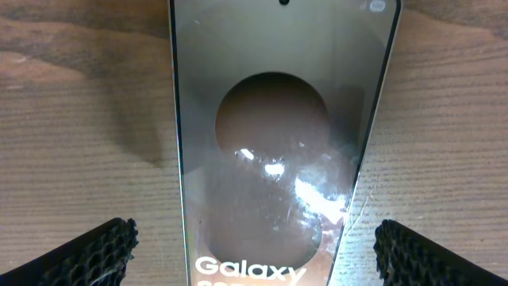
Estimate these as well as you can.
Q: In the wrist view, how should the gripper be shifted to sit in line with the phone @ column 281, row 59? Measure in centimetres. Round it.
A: right by 1, then up by 6
